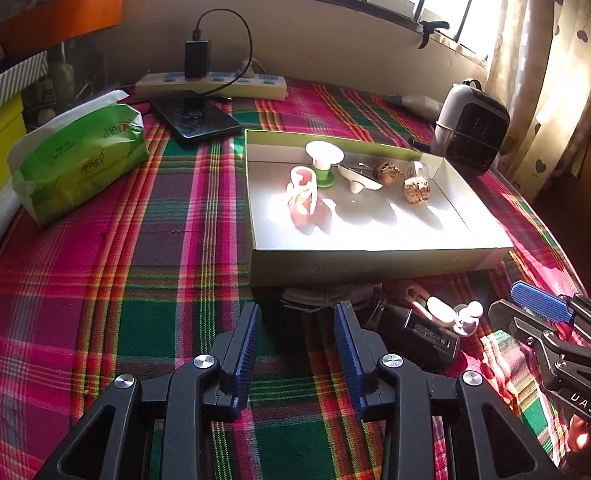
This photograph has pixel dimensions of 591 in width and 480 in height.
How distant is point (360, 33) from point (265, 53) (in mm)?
214

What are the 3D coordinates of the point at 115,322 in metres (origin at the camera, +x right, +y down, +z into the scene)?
(-0.110, 0.050, 0.133)

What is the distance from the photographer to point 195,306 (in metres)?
0.154

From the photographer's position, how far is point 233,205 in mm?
217

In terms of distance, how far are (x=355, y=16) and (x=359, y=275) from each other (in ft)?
1.860

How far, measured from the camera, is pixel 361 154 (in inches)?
10.83

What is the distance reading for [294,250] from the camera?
0.479 ft

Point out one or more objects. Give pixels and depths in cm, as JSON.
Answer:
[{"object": "small white knob", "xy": [469, 320], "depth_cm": 16.2}, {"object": "power strip", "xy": [212, 82], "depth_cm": 36.4}, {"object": "phone", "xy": [196, 119], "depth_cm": 29.3}, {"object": "shallow cardboard box", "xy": [368, 265], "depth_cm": 16.6}, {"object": "green tissue pack", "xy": [82, 161], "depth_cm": 17.2}]

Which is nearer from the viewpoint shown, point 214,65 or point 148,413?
point 148,413

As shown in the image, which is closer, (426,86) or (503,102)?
(503,102)

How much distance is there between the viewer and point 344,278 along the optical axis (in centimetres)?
17.2

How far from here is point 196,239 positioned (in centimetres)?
18.8

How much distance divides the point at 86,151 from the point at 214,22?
1.359ft

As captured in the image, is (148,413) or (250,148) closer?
(148,413)

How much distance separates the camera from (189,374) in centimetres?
7.1

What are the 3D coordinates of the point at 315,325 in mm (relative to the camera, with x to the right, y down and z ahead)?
(12, 53, 161)

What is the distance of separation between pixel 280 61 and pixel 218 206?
1.467 ft

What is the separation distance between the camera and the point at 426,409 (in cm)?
5.5
